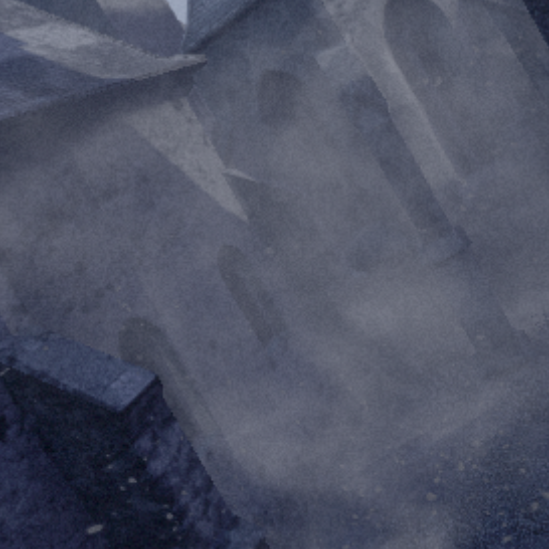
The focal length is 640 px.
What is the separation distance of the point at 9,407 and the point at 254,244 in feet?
20.5

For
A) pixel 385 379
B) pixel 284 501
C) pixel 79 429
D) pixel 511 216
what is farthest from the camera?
pixel 385 379

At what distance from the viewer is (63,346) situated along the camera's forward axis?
6.71 meters

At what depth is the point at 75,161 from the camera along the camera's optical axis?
8.86 m

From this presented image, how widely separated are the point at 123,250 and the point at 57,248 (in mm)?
1180

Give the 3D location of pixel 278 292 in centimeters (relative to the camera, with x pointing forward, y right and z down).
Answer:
(1210, 2, 27)

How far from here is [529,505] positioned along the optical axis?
8.14 meters

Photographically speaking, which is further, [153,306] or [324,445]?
[324,445]

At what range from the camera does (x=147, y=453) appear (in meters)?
6.25

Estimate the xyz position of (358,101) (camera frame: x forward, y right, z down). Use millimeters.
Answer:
(10127, 1312, -2790)

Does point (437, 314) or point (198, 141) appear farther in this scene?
point (437, 314)

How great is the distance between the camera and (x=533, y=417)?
9.99 m

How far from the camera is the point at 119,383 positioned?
6353 millimetres

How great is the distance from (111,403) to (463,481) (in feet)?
18.2

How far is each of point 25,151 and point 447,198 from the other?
285 inches

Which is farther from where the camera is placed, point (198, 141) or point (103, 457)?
point (198, 141)

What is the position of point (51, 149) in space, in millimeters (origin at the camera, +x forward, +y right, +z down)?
(8549, -3121, -1753)

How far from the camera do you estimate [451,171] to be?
456 inches

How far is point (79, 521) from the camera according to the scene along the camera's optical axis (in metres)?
6.77

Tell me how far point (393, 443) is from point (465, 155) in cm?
523

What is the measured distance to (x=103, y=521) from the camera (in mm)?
6826

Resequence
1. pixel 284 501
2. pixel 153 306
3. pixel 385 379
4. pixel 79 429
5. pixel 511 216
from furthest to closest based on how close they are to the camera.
pixel 385 379
pixel 511 216
pixel 284 501
pixel 153 306
pixel 79 429

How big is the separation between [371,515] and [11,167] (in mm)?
6979
